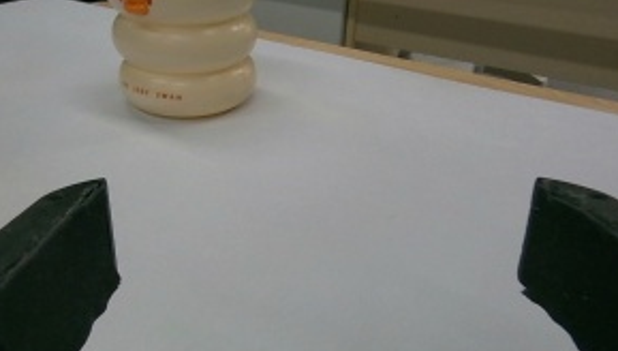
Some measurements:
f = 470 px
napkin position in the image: Not visible.
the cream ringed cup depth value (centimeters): 28.0
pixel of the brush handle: Not in this picture.
